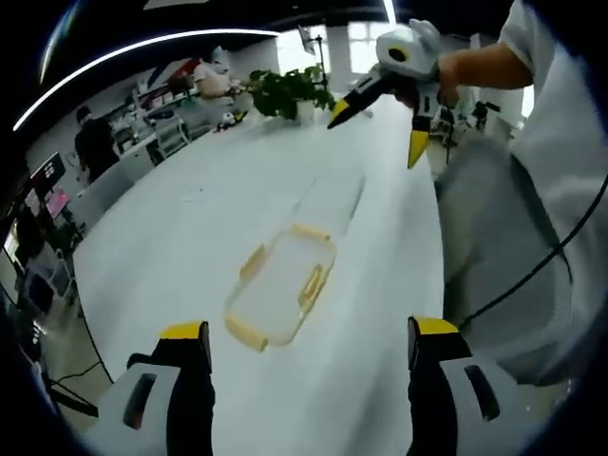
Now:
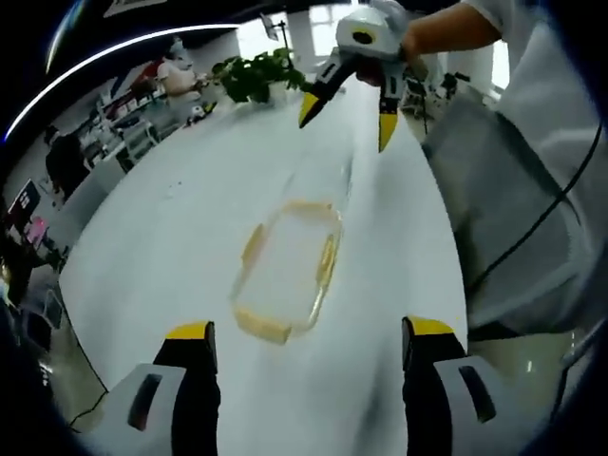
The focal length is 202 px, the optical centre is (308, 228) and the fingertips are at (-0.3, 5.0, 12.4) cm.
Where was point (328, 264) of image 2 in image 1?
[312, 292]
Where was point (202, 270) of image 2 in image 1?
[206, 275]
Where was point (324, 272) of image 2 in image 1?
[307, 299]
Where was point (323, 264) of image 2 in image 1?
[306, 292]
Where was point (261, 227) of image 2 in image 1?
[263, 247]
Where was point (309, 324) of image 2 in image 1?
[286, 340]
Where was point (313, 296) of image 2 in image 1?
[295, 317]
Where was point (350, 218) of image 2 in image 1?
[345, 250]
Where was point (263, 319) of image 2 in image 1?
[247, 328]
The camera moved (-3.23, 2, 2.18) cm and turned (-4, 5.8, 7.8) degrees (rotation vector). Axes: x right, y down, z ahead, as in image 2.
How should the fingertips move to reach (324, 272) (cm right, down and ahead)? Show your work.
Match in image 1: (307, 299)
Lens distortion: small
With the camera's turn undone = (307, 299) rotated by (4, -5.8, -7.8) degrees = (295, 285)
Shift in x = 295 − 324 = -29 px
Pixels from centre = 295 − 308 = -13 px
Depth = (focal length × move right − pixels from centre × move ahead) / shift = (202 × (-3.23) − (-13) × 2.18) / (-29) = (-652.46 − (-28.34)) / (-29) = -624.12 / (-29) = 21.5 cm
Right of the camera = (x − centre x) × depth / focal length = (324 − 308) × 21.5 / 202 = 1.7 cm
Down from the camera = (y − centre y) × depth / focal length = (272 − 228) × 21.5 / 202 = 4.7 cm
From the fingertips = (right, down, depth) − fingertips = (1.7, 4.7, 21.5) − (-0.3, 5.0, 12.4) = (2.0, -0.3, 9.1) cm
Between the fingers? no
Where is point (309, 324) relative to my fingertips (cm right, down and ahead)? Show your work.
Match in image 1: (286, 340)
Lens distortion: significant, but it mostly cancels in the depth
With the camera's turn undone = (286, 340) rotated by (4, -5.8, -7.8) degrees = (280, 327)
Shift in x = 280 − 309 = -29 px
Pixels from centre = 280 − 308 = -28 px
Depth = (focal length × move right − pixels from centre × move ahead) / shift = (202 × (-3.23) − (-28) × 2.18) / (-29) = (-652.46 − (-61.04)) / (-29) = -591.42 / (-29) = 20.4 cm
Right of the camera ≈ 0.0 cm
Down from the camera ≈ 10.5 cm
From the fingertips = (right, down, depth) − fingertips = (0.0, 10.5, 20.4) − (-0.3, 5.0, 12.4) = (0.3, 5.5, 8.0) cm
Between the fingers? no
